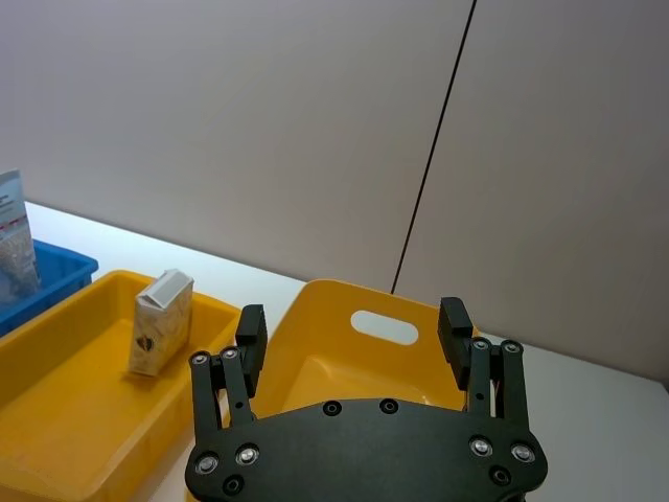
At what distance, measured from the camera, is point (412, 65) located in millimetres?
504

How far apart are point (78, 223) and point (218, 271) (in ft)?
0.884

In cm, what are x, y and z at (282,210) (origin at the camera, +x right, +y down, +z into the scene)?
(-8.3, -6.2, 64.4)

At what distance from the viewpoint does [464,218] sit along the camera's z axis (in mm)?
586

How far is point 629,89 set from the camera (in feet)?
1.538

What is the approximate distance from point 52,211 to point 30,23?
0.972 ft

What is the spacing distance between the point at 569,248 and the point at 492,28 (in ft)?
1.020

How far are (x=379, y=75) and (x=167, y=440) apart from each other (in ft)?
1.548

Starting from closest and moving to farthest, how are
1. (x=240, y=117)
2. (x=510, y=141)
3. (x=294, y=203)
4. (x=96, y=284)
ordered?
(x=96, y=284) < (x=510, y=141) < (x=240, y=117) < (x=294, y=203)

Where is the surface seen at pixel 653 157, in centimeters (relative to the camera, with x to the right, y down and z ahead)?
(38.8, -11.3, 49.7)

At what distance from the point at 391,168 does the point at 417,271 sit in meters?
0.170

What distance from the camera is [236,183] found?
2.093 ft

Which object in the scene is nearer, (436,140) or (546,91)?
(546,91)

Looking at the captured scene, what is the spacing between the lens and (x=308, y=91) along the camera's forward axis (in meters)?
0.549

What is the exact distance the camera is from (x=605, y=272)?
1.898 ft

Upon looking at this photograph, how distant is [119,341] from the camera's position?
48.6cm

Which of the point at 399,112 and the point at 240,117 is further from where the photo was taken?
the point at 240,117

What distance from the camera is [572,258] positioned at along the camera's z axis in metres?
0.580

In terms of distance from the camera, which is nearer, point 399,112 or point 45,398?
point 45,398

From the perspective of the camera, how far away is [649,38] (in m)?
0.441

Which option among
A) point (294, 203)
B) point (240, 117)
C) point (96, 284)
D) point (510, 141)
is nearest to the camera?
point (96, 284)

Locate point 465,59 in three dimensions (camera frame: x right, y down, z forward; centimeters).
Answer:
(15.5, -22.8, 48.7)

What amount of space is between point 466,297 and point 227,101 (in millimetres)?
464
